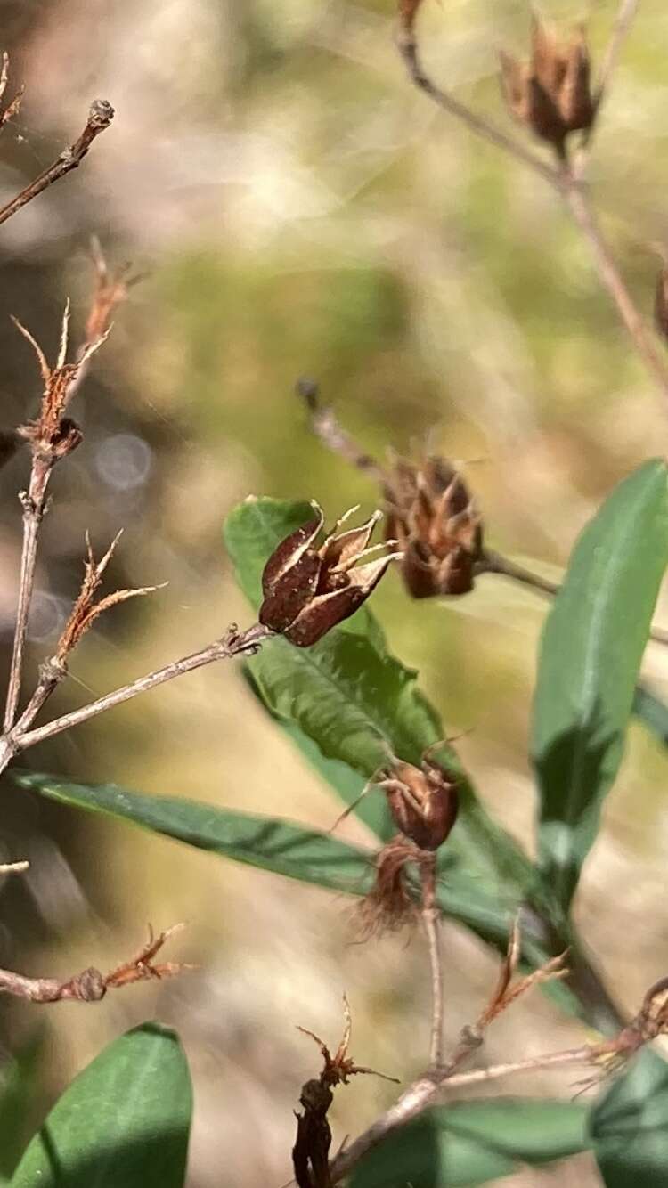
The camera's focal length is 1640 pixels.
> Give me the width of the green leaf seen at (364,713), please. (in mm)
About 9 mm.
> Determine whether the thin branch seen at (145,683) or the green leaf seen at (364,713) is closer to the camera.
The thin branch.
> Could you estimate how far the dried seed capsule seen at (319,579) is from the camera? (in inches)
About 3.7 in.
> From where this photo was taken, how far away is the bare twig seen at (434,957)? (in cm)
About 10.1 cm.
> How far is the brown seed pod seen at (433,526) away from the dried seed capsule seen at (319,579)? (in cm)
About 3.0 cm.
